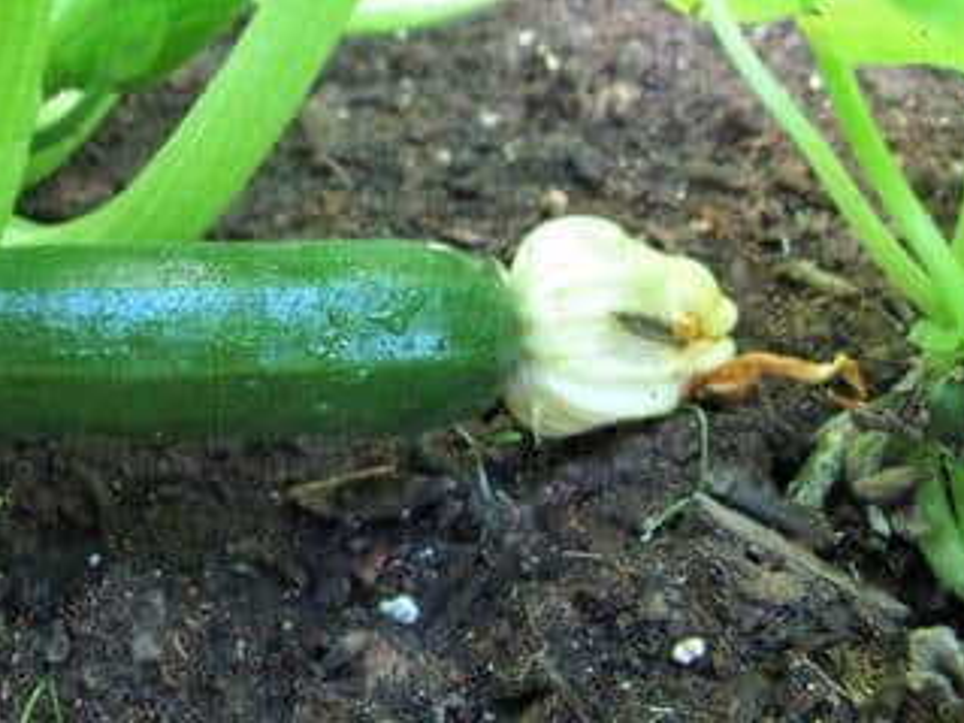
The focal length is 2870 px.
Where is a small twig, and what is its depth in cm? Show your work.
Position in the image: (805, 564)
Endpoints: (693, 497), (905, 618)
Size in the image = sqrt((905 - 693)**2 + (618 - 497)**2) = 244 px
Physical size ~ 5.7 cm
Distance from the camera = focal length * physical size / size in the image = 2870 * 5.7 / 244 = 67.0 cm
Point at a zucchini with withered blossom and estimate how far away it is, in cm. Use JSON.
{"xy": [213, 346], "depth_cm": 66.1}
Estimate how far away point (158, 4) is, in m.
0.725
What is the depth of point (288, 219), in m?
0.812
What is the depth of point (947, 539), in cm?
67.2
